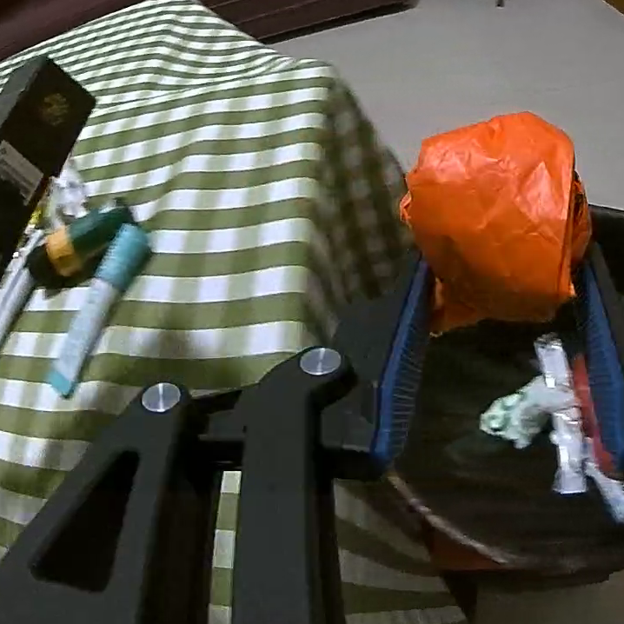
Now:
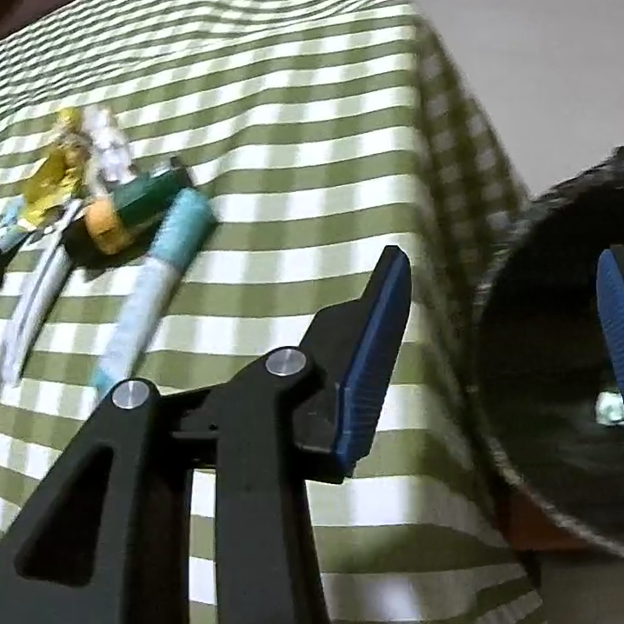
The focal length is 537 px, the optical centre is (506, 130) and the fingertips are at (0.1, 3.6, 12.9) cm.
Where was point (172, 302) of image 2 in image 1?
[113, 316]
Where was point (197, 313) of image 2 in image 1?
[133, 324]
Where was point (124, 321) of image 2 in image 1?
[75, 331]
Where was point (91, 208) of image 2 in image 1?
[51, 237]
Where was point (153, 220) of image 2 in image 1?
[100, 249]
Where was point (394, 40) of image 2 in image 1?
[307, 100]
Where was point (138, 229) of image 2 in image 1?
[88, 256]
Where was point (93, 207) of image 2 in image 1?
[52, 236]
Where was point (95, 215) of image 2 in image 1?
[54, 243]
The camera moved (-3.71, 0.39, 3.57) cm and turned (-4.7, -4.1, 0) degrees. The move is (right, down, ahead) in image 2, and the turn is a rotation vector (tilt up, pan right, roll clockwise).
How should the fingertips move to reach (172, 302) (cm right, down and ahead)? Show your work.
In image 1: (113, 316)
Lens distortion: too large to triangulate
Depth ~ 15.7 cm
Right of the camera ~ -11.9 cm
Down from the camera ~ 6.2 cm
From the fingertips = (right, down, depth) - fingertips = (-11.9, 6.2, 15.7) - (0.1, 3.6, 12.9) = (-12.0, 2.6, 2.8) cm
Between the fingers? no
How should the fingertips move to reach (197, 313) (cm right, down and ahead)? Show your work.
In image 1: (133, 324)
Lens distortion: too large to triangulate
Depth ~ 15.5 cm
Right of the camera ~ -10.7 cm
Down from the camera ~ 6.3 cm
From the fingertips = (right, down, depth) - fingertips = (-10.7, 6.3, 15.5) - (0.1, 3.6, 12.9) = (-10.8, 2.7, 2.6) cm
Between the fingers? no
